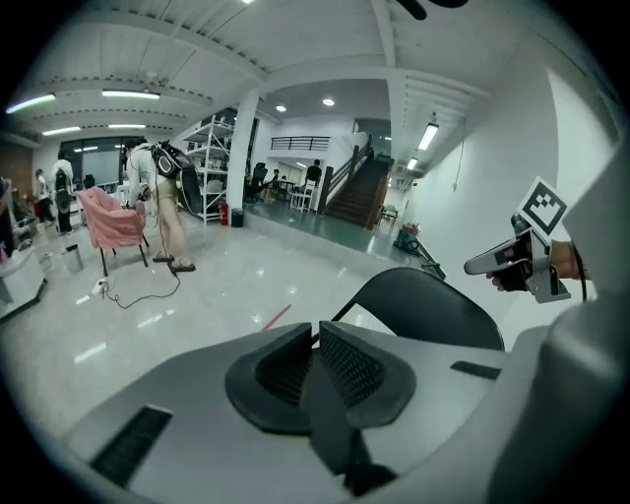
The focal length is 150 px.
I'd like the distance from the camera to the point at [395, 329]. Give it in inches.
13.8
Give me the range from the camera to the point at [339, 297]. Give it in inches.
56.2
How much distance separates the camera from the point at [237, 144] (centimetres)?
218.9
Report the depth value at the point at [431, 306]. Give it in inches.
11.9
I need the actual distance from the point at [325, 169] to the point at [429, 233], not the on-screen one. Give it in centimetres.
288.5
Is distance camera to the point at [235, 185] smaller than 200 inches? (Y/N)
Y
